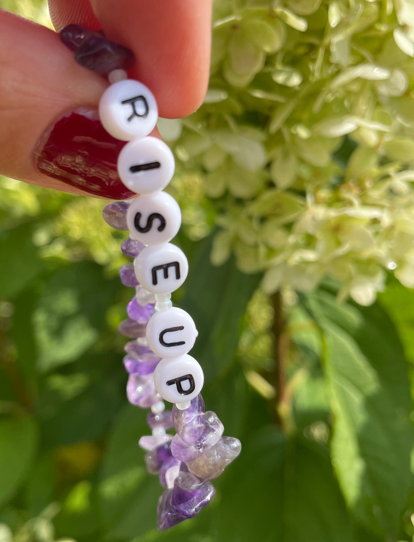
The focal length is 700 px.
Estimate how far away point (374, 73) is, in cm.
11.9
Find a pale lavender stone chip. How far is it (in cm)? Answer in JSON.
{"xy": [201, 442], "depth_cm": 9.6}
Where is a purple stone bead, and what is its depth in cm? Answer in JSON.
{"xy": [103, 55], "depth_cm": 8.6}
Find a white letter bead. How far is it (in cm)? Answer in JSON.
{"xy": [128, 110], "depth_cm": 8.4}
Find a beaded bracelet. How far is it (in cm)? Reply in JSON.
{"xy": [155, 290], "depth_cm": 8.7}
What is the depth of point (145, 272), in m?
0.086
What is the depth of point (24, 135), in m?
0.091
